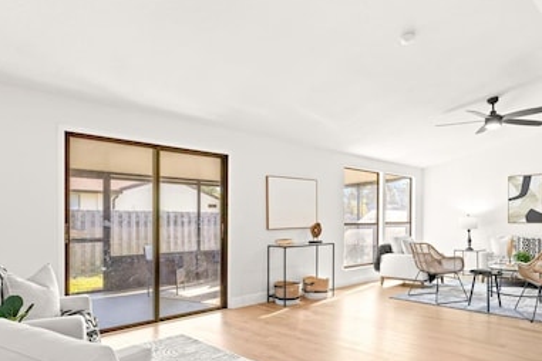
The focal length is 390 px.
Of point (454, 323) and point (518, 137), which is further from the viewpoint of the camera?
point (518, 137)

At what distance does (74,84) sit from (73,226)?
1.37 meters

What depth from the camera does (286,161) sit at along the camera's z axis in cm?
607

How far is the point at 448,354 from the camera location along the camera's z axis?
3.20 meters

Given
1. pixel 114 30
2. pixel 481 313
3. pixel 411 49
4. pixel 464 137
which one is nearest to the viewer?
pixel 114 30

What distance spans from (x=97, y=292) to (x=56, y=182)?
1185mm

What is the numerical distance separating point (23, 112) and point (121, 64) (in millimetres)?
1059

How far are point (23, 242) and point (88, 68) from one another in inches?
65.3

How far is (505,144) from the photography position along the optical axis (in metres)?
7.52

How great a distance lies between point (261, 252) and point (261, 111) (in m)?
1.97

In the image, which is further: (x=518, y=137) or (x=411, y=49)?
(x=518, y=137)

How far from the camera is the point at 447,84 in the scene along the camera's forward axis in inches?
181

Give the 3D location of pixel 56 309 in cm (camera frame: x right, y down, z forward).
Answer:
(-156, 96, 302)

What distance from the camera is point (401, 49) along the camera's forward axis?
3765 mm

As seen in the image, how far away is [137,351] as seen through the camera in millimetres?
1881

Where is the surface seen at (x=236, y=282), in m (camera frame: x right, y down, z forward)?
(-0.44, 1.39, 5.29)

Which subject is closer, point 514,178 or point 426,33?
point 426,33

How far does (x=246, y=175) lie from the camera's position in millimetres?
5517

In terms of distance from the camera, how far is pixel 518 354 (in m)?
3.13

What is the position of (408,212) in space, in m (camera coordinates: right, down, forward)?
(3.11, 0.73, 8.53)

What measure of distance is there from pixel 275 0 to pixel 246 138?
2.70 m

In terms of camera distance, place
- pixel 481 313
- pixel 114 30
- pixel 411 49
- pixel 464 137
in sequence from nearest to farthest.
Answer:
1. pixel 114 30
2. pixel 411 49
3. pixel 481 313
4. pixel 464 137

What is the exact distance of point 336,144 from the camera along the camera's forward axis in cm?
641
